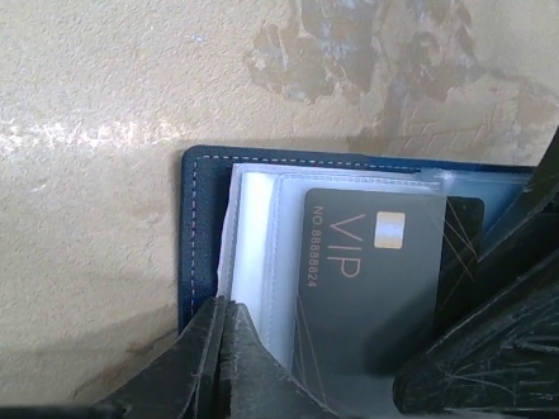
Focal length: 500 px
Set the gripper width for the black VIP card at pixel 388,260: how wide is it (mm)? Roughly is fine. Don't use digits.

fifty-one millimetres

